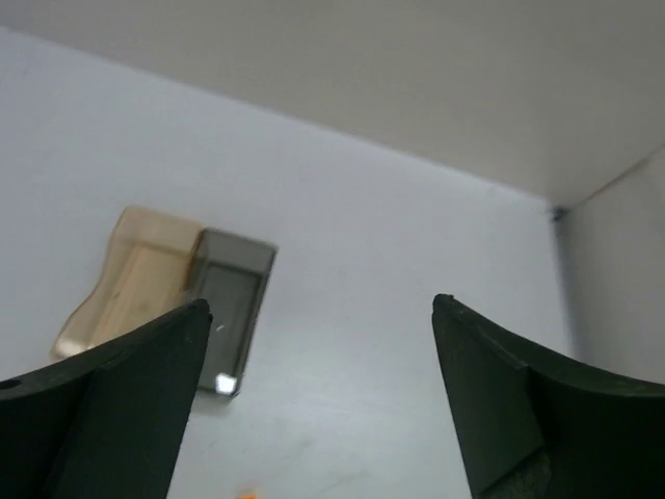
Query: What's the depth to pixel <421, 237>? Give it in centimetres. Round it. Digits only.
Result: 58
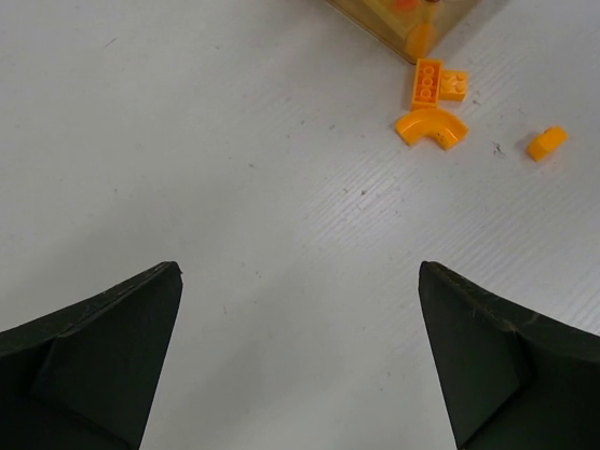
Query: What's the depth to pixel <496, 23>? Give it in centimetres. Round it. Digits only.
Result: 28
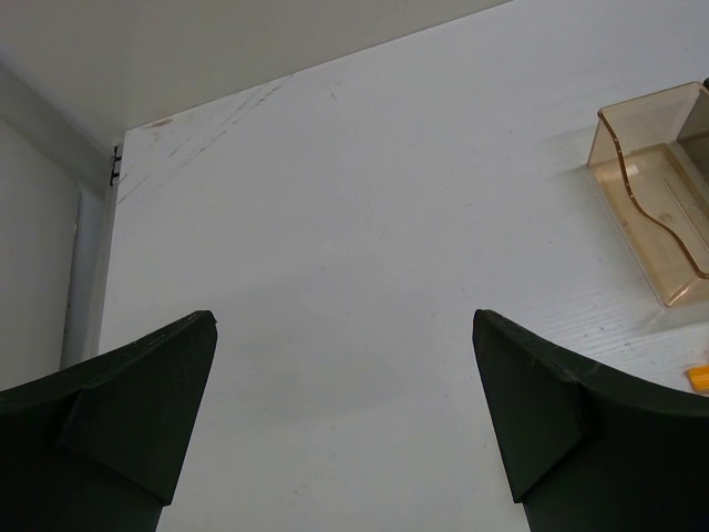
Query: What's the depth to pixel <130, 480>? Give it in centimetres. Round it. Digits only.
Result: 10
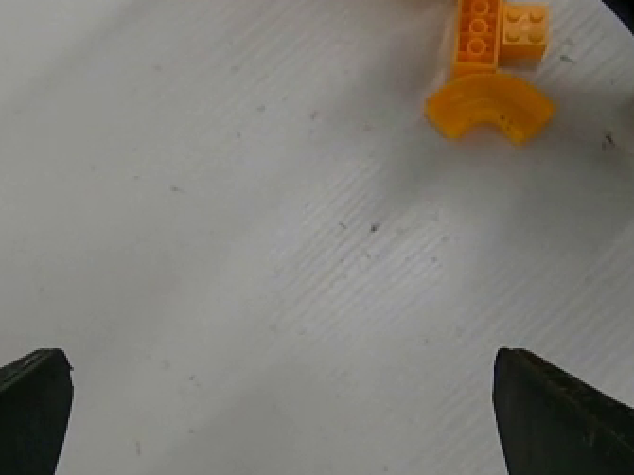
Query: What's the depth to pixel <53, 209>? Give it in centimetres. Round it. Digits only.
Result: 27
